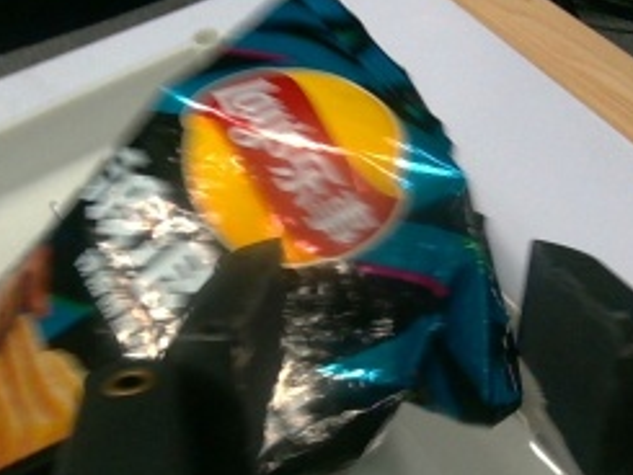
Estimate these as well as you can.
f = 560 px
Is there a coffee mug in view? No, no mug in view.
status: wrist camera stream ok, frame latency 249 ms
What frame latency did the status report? The reported frame latency is 249 ms.
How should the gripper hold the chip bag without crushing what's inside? Pinch it gently by an edge or corner with low force so the chips don't break.
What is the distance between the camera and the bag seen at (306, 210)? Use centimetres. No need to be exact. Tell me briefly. It's roughly 13 cm from the lens.
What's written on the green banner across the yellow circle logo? The banner is red, not green; it reads Lay's with Chinese characters.
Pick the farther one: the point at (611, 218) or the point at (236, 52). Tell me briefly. The point at (611, 218) is deeper.
